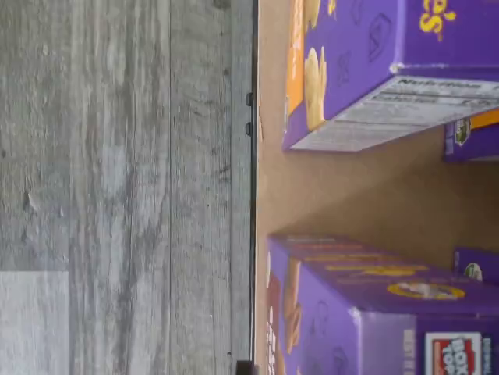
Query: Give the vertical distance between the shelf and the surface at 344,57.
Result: 15.8 cm
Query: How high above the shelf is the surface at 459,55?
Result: 20.0 cm
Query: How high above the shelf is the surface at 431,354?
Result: 20.2 cm
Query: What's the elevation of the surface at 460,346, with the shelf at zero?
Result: 20.2 cm
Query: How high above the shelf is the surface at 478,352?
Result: 20.2 cm
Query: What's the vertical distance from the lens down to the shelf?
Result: 30.5 cm
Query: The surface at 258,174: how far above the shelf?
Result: 0.0 cm
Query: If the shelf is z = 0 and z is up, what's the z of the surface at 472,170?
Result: 0.0 cm
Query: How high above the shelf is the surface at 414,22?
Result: 20.0 cm
